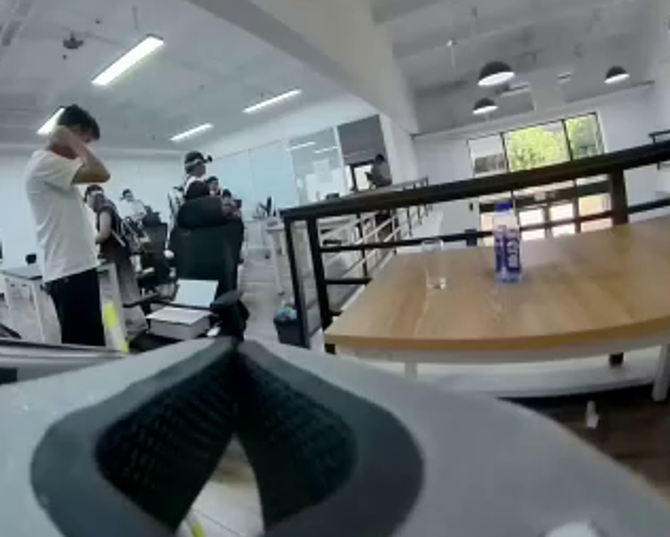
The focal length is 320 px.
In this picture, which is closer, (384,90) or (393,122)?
(384,90)

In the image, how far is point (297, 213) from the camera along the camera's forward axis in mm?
1832

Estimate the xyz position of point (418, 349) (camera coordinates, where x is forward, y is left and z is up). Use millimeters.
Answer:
(737, -182, -174)

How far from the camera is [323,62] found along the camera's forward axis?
247.6 cm

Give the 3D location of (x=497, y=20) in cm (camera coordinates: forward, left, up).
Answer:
(481.2, -330.8, 414.6)

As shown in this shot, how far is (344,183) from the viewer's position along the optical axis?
242.89 inches

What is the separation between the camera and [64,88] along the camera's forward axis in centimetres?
354.7

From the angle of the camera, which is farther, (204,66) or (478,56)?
(478,56)

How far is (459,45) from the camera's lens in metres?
5.55

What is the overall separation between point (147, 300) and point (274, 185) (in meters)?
4.81

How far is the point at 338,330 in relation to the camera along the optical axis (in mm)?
815

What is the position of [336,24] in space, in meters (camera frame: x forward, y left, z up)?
(2.637, -0.161, 2.341)

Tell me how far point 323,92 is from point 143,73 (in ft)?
11.59

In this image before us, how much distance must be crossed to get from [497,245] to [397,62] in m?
6.20

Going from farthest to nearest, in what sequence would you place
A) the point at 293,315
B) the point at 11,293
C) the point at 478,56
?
the point at 478,56, the point at 11,293, the point at 293,315

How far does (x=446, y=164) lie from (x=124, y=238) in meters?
6.74

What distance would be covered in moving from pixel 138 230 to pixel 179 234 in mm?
1424

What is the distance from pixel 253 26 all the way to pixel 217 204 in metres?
1.20

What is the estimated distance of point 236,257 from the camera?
1869 millimetres

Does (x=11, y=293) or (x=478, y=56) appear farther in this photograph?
(x=478, y=56)

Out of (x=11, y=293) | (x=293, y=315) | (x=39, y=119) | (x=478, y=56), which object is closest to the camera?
(x=293, y=315)

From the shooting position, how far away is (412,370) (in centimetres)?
160.4

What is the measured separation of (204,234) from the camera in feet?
6.10
